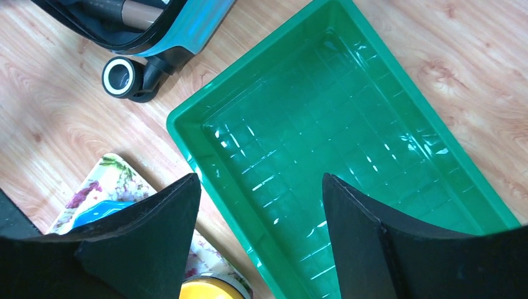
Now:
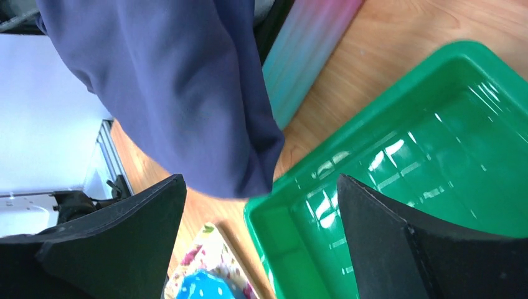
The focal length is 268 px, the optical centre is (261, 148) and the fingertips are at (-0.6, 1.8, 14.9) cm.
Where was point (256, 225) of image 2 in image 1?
[180, 133]
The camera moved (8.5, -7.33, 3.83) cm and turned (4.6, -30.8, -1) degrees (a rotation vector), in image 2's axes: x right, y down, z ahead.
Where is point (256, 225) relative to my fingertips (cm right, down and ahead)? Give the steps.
In image 1: (180, 133)
Lens distortion: small
Without the rotation = (180, 133) rotated by (-4.6, 30.8, 1) degrees = (328, 155)
Shift in x = 328 - 256 = 72 px
Pixels from centre = 328 - 261 = 67 px
Depth = (focal length * move right - pixels from centre * move ahead) / shift = (268 * 8.5 - 67 * 3.83) / 72 = (2278 - 256.61) / 72 = 2021.39 / 72 = 28.1 cm
Right of the camera = (x - centre x) * depth / focal length = (256 - 261) * 28.1 / 268 = -0.5 cm
Down from the camera = (y - centre y) * depth / focal length = (225 - 148) * 28.1 / 268 = 8.1 cm
Offset = (right, down, depth) - fingertips = (-0.5, 8.1, 28.1) - (-0.6, 1.8, 14.9) = (0.1, 6.3, 13.2) cm
Between the fingers? no
